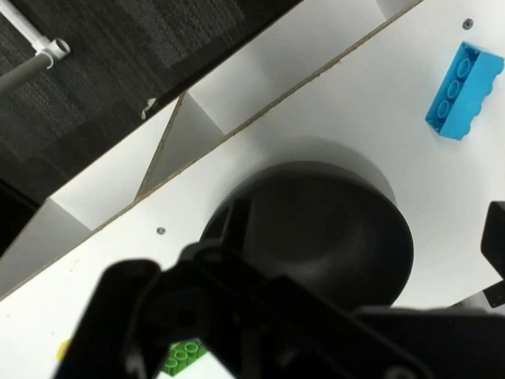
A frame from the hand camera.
**Question:** Looking at the picture, what's the actual width of the blue block at (x=476, y=65)?
**Answer:** About 0.033 m.

**Question:** From end to end, how long is the blue block at (x=476, y=65)?
**Answer:** 0.066 m, roughly.

**Question:** In three-dimensional space, how far apart are the green block at (x=186, y=352) and the blue block at (x=476, y=65)?
**Answer:** Close to 0.378 m.

**Question:** What's the depth to the blue block at (x=476, y=65)?
**Answer:** It's roughly 0.308 m from the lens.

**Question:** The green block at (x=186, y=352) — depth?
**Answer:** Looks like 0.440 m.

